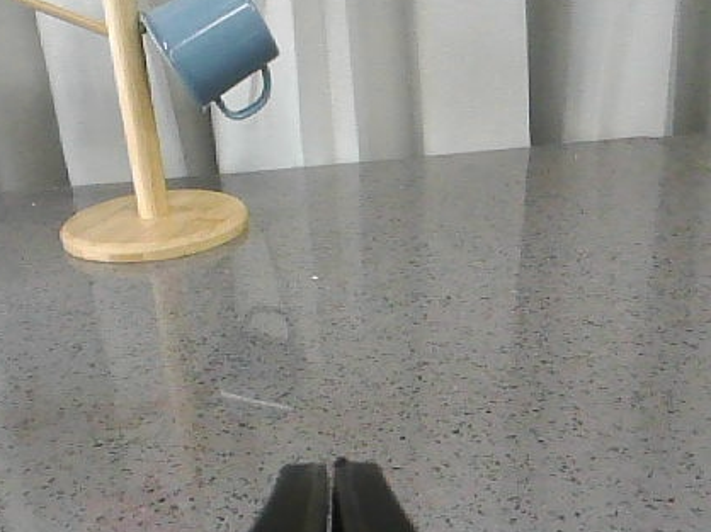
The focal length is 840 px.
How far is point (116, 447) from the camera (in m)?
0.347
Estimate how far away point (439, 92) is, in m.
0.739
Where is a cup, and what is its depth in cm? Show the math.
Location: (213, 34)
Edge pixels: (179, 75), (265, 20)
Size in pixels = sqrt((265 - 179)**2 + (75 - 20)**2) = 102 px
Real size ~ 6.8 cm
Distance = focal length * real size / size in pixels = 840 * 6.8 / 102 = 56.0 cm
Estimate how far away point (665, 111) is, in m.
0.754
